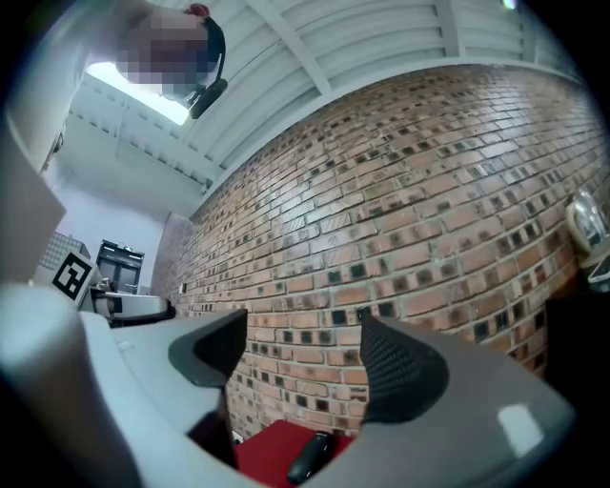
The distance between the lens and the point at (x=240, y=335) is 70 millimetres.
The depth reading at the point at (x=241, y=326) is 72 millimetres.
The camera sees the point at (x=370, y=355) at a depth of 68 millimetres.
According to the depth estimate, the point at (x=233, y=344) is 63 millimetres from the camera.
